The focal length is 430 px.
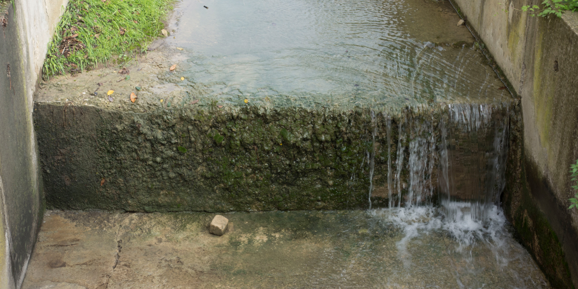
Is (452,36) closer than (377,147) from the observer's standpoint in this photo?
No

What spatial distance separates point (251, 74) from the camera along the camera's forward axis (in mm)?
4168

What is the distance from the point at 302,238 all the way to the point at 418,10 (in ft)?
12.3

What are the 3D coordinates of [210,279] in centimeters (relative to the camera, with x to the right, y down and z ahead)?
(-59, 101, 324)

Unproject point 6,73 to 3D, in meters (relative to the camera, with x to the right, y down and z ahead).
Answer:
(-2.00, -0.50, 3.05)

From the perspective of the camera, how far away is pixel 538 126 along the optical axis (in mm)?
3395

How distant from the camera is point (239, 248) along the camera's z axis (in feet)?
11.6

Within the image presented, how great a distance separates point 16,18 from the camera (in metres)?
3.31

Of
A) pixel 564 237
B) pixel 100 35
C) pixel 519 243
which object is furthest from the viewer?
pixel 100 35

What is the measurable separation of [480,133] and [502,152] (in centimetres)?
28

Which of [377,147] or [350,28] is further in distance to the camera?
[350,28]

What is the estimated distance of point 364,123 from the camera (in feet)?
12.0

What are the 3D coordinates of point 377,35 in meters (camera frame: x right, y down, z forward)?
(1.05, -1.29, 5.11)

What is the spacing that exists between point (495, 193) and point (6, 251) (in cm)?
389

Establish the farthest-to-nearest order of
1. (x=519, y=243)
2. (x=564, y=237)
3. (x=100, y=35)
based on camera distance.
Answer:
(x=100, y=35) → (x=519, y=243) → (x=564, y=237)

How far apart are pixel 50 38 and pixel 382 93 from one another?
126 inches

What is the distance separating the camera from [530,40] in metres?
3.61

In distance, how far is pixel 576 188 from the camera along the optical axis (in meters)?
2.77

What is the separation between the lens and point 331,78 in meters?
4.12

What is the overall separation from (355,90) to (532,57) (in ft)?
4.84

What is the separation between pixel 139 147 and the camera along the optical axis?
3672mm

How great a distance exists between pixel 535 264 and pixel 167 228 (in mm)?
3019
